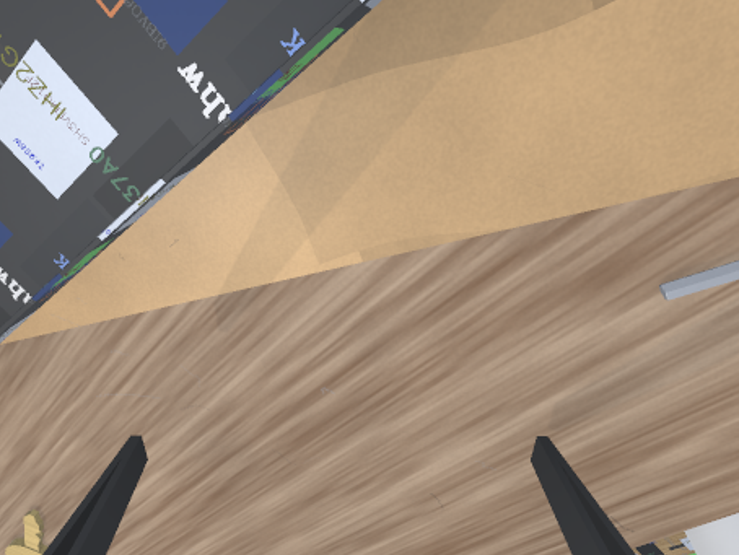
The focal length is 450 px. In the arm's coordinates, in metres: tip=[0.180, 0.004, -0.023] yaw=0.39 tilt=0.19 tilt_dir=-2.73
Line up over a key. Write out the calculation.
Key: at (26, 546)
Where the gripper would land: (348, 406)
Offset right in the picture ≈ -0.122 m
Offset up in the picture ≈ -0.089 m
Picture right, in the arm's axes = (cos(yaw), sin(yaw)) = (cos(0.39), sin(0.39)) = (0.925, 0.380)
Picture up, in the arm's axes = (-sin(yaw), cos(yaw)) = (-0.380, 0.925)
Move = offset right · picture right + offset up · picture up = -0.122 · (0.925, 0.380) + (-0.089) · (-0.380, 0.925) = (-0.079, -0.129) m
Target = tip + move = (0.180, 0.004) + (-0.079, -0.129) = (0.101, -0.125) m
Distance to move = √((-0.079)² + (-0.129)²) = 0.151 m
Lined up already (within 0.02 m)? 0.151 ≥ 0.02, so no
